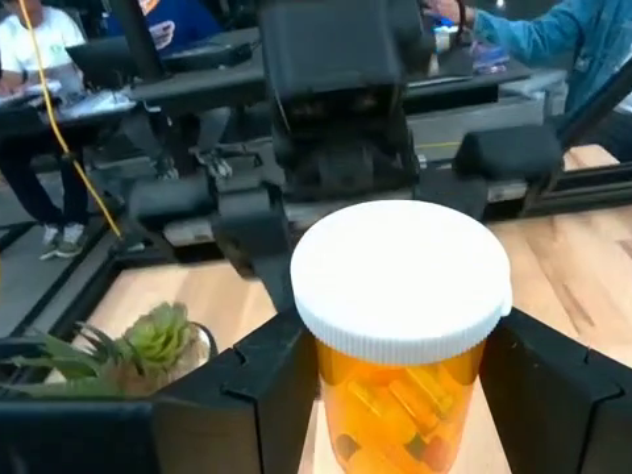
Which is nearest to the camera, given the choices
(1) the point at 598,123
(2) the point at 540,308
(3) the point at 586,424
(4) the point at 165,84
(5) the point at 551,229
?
(3) the point at 586,424

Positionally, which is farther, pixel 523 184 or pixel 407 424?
pixel 523 184

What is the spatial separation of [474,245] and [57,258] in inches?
103.12

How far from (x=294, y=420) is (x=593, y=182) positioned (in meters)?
0.58

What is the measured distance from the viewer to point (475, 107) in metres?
0.81

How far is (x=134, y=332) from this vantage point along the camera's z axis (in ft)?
1.17

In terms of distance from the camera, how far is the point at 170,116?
87.6cm

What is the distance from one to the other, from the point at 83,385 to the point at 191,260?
0.16 meters

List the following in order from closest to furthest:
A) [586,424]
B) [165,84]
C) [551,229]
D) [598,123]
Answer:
[586,424]
[598,123]
[551,229]
[165,84]

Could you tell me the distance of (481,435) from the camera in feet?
1.00

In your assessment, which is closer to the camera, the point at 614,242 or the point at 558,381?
the point at 558,381

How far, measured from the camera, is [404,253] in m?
0.09

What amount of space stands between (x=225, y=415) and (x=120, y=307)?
0.54m

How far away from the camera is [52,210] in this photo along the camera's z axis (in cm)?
246.3

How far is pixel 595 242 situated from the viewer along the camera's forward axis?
44.4 centimetres

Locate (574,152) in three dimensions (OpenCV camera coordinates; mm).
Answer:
(386, -127, 597)

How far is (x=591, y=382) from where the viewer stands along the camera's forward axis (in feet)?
0.19

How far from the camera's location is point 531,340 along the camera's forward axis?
75 mm

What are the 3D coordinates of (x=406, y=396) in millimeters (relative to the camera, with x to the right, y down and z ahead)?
(17, 31, 80)

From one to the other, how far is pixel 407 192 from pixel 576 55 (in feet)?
4.53

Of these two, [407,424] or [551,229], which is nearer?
[407,424]

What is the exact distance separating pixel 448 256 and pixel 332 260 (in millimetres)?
24

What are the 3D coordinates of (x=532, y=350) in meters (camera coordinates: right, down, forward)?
(0.038, 0.020, 0.072)
